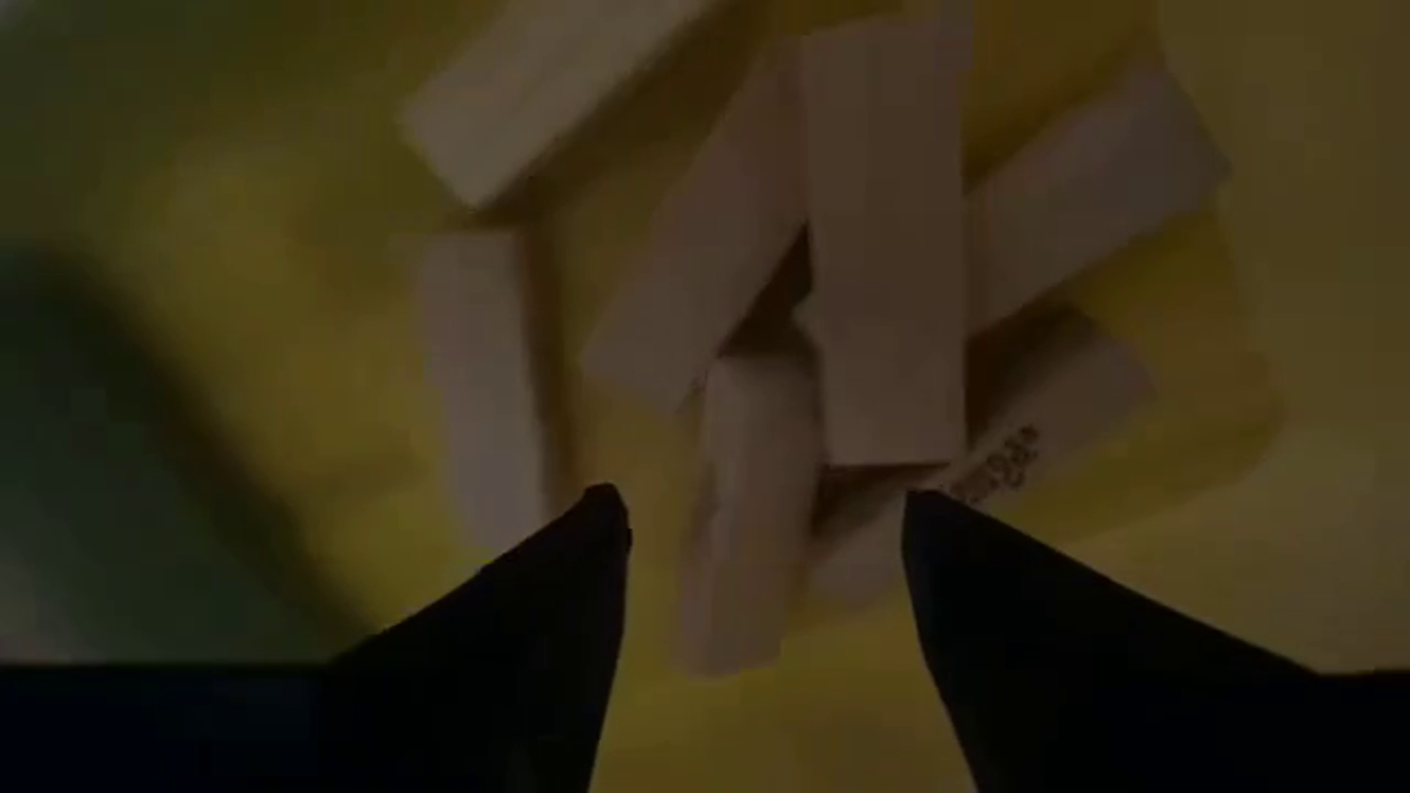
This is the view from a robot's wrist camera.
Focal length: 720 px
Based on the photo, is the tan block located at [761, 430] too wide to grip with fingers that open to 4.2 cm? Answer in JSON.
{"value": false}
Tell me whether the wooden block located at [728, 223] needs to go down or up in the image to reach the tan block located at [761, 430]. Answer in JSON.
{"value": "down"}
